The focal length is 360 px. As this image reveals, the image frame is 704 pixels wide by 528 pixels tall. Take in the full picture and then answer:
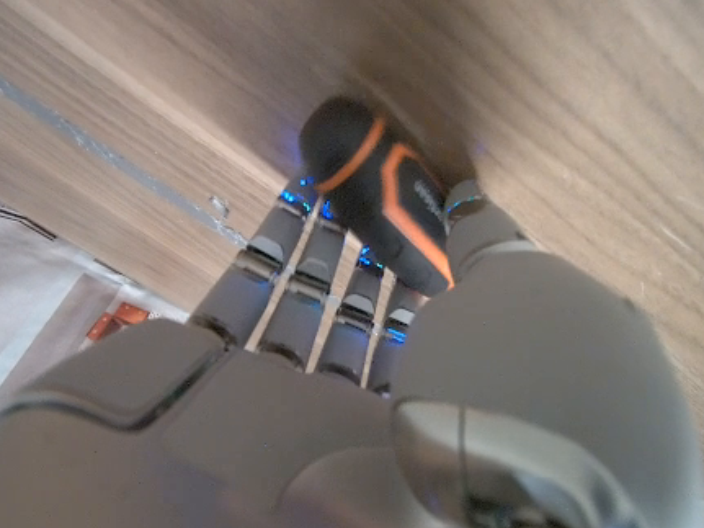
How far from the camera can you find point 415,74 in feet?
0.32

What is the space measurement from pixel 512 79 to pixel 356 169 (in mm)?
43

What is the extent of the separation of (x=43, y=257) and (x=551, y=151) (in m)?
0.41

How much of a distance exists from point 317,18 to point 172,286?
220 millimetres

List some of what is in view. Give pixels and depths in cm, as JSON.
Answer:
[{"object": "screwdriver", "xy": [379, 183], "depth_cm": 10.5}]

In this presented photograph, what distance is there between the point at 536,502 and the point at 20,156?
0.929 feet

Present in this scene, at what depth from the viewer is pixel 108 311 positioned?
0.38 metres

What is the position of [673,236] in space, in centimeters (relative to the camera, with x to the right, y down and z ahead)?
(9.1, -0.7, 10.2)

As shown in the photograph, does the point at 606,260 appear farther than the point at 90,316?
No

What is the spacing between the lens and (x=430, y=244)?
0.12 meters

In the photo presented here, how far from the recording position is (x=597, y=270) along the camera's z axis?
12.0 cm

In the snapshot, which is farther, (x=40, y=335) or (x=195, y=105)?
(x=40, y=335)

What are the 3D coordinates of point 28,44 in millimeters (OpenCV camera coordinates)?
(-125, -78, 146)

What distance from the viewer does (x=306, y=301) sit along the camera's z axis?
112 millimetres

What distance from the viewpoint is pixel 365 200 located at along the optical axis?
10.8 centimetres

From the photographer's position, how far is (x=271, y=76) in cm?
11.5

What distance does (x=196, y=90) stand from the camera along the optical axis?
0.428 feet

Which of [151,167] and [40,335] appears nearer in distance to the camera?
[151,167]
